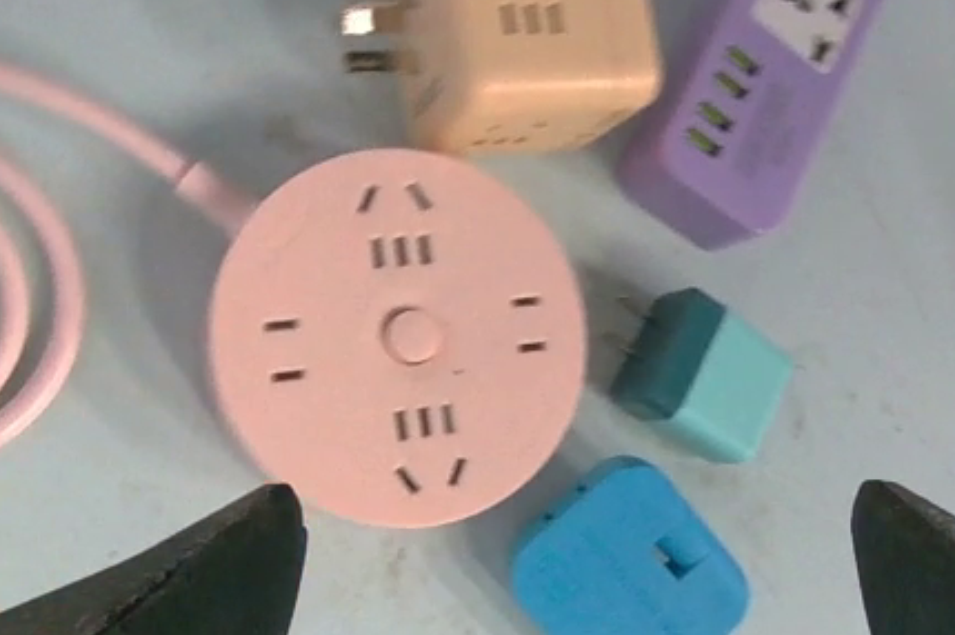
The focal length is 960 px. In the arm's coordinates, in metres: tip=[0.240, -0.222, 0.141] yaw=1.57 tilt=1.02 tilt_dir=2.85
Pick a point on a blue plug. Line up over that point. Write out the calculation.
Blue plug: pixel (627, 573)
Spot straight below the gripper: (400, 488)
Error right in the picture ≈ 0.068 m
Error up in the picture ≈ -0.026 m
Picture right, in the arm's axes = (cos(yaw), sin(yaw)) = (cos(1.57), sin(1.57)) = (0.001, 1.000)
Picture up, in the arm's axes = (-sin(yaw), cos(yaw)) = (-1.000, 0.001)
Move = error right × picture right + error up × picture up = 0.068 × (0.001, 1.000) + (-0.026) × (-1.000, 0.001) = (0.026, 0.068) m
Target = tip + move = (0.240, -0.222) + (0.026, 0.068) = (0.266, -0.154) m
Distance to move = √(0.026² + 0.068²) = 0.073 m
Lined up to begin with (within 0.02 m)? 0.073 ≥ 0.02, so no
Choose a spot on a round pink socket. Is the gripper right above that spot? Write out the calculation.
Round pink socket: pixel (398, 311)
Spot straight below the gripper: (400, 488)
Error right in the picture ≈ -0.002 m
Error up in the picture ≈ 0.046 m
Picture right, in the arm's axes = (cos(yaw), sin(yaw)) = (cos(1.57), sin(1.57)) = (0.001, 1.000)
Picture up, in the arm's axes = (-sin(yaw), cos(yaw)) = (-1.000, 0.001)
Move = error right × picture right + error up × picture up = -0.002 × (0.001, 1.000) + 0.046 × (-1.000, 0.001) = (-0.046, -0.002) m
Target = tip + move = (0.240, -0.222) + (-0.046, -0.002) = (0.194, -0.224) m
Distance to move = √((-0.046)² + (-0.002)²) = 0.046 m
Lined up (within 0.02 m)? 0.046 ≥ 0.02, so no
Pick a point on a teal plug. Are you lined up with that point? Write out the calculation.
Teal plug: pixel (705, 374)
Spot straight below the gripper: (400, 488)
Error right in the picture ≈ 0.093 m
Error up in the picture ≈ 0.033 m
Picture right, in the arm's axes = (cos(yaw), sin(yaw)) = (cos(1.57), sin(1.57)) = (0.001, 1.000)
Picture up, in the arm's axes = (-sin(yaw), cos(yaw)) = (-1.000, 0.001)
Move = error right × picture right + error up × picture up = 0.093 × (0.001, 1.000) + 0.033 × (-1.000, 0.001) = (-0.033, 0.093) m
Target = tip + move = (0.240, -0.222) + (-0.033, 0.093) = (0.207, -0.129) m
Distance to move = √((-0.033)² + 0.093²) = 0.099 m
Lined up (within 0.02 m)? 0.099 ≥ 0.02, so no
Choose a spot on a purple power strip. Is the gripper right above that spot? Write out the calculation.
Purple power strip: pixel (718, 156)
Spot straight below the gripper: (400, 488)
Error right in the picture ≈ 0.097 m
Error up in the picture ≈ 0.100 m
Picture right, in the arm's axes = (cos(yaw), sin(yaw)) = (cos(1.57), sin(1.57)) = (0.001, 1.000)
Picture up, in the arm's axes = (-sin(yaw), cos(yaw)) = (-1.000, 0.001)
Move = error right × picture right + error up × picture up = 0.097 × (0.001, 1.000) + 0.100 × (-1.000, 0.001) = (-0.100, 0.097) m
Target = tip + move = (0.240, -0.222) + (-0.100, 0.097) = (0.140, -0.125) m
Distance to move = √((-0.100)² + 0.097²) = 0.139 m
Lined up (within 0.02 m)? 0.139 ≥ 0.02, so no
